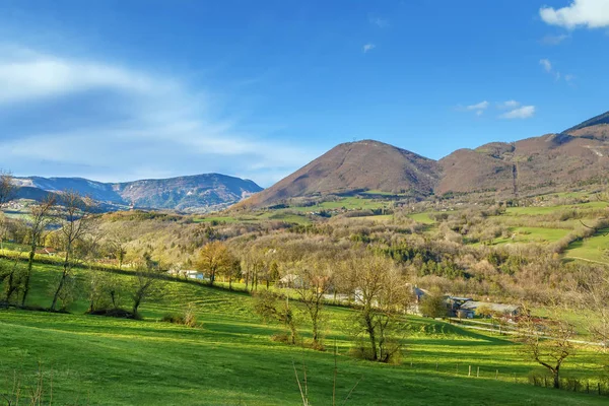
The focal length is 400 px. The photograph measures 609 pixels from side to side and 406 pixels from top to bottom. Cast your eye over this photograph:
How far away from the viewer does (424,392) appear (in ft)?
94.4

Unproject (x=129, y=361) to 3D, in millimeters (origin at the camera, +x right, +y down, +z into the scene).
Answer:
(-9739, 8835, 22016)

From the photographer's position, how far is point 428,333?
3073 inches

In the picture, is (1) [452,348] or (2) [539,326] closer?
(2) [539,326]

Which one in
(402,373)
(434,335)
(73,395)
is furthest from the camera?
(434,335)

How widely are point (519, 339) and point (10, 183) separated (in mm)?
62469

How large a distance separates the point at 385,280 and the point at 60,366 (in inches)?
1277

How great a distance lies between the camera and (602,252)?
3803 centimetres

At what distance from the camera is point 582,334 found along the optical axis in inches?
1599

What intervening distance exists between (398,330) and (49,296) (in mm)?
51336

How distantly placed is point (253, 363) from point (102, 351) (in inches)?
416

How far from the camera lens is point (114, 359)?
854 inches

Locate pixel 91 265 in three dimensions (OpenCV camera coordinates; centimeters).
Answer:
(-3751, 1101, 6981)

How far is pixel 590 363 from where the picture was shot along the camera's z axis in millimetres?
55906

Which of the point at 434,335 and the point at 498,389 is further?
the point at 434,335

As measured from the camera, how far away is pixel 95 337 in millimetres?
29219

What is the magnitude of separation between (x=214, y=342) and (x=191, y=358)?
36.8 feet

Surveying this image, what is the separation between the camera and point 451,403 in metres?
26.3

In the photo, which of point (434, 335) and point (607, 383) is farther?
point (434, 335)

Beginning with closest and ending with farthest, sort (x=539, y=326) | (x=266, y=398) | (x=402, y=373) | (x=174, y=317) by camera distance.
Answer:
(x=266, y=398) < (x=402, y=373) < (x=539, y=326) < (x=174, y=317)

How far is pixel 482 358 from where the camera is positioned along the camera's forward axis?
55094 millimetres

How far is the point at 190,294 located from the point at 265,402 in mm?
64749

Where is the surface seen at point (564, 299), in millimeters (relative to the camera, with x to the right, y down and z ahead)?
(29496, 10982, 44844)
